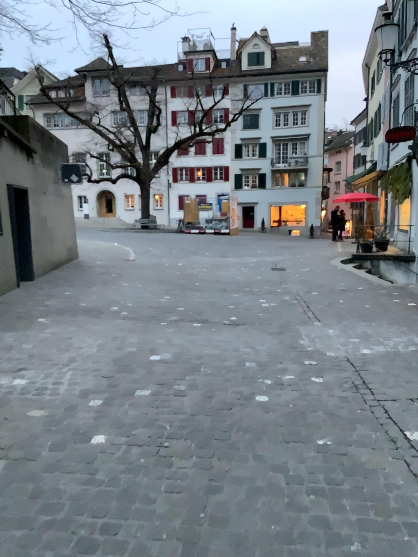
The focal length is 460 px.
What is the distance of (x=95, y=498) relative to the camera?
215cm

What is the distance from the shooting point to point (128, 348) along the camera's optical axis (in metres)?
4.56

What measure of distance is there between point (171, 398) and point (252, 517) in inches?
55.3

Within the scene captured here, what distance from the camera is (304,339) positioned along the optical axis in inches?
196

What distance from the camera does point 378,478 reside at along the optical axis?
2.37 m

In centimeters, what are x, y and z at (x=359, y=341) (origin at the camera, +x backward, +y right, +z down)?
(-493, 160, 74)

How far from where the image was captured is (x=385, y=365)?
13.7 feet

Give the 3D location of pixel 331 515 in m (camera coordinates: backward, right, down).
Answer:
(-2.06, 0.55, 1.08)

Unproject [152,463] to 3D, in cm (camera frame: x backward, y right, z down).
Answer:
(-246, -30, 101)

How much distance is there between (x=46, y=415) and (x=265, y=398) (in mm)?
1523

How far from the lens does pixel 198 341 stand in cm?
484

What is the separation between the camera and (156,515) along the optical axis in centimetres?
204

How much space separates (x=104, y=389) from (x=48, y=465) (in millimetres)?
1075

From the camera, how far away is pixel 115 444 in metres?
2.66

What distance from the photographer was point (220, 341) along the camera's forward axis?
4848mm

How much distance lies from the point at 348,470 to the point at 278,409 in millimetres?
815

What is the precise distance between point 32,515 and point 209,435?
1.09 metres
